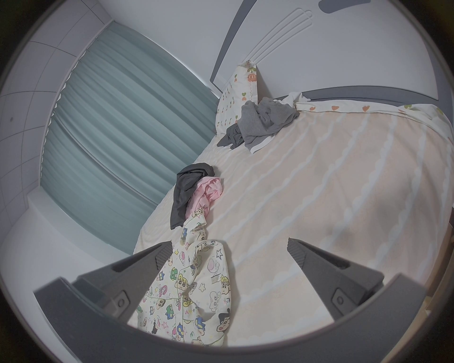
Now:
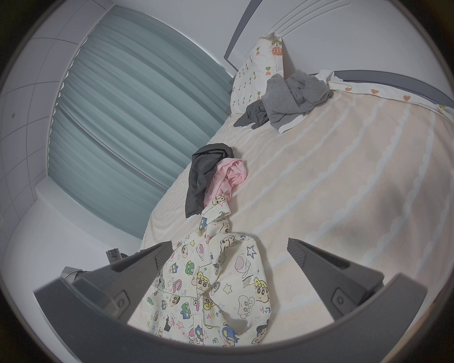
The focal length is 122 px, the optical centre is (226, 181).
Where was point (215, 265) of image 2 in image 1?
[191, 266]
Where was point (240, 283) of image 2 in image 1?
[210, 280]
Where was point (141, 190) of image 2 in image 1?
[132, 206]
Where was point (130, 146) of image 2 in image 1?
[122, 162]
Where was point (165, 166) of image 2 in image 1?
[155, 183]
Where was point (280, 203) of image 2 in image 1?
[243, 214]
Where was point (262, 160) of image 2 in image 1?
[234, 178]
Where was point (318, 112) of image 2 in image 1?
[283, 133]
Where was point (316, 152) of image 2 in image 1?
[275, 170]
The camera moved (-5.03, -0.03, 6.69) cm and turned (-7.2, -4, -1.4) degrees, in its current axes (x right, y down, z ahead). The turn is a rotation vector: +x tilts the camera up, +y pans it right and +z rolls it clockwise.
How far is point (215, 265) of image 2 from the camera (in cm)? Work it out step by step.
In image 1: (191, 266)
Lens distortion: too large to triangulate
Estimated depth ≈ 23.0 cm
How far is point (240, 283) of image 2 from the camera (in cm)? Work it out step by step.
In image 1: (210, 280)
Lens distortion: too large to triangulate
Estimated depth ≈ 19.6 cm
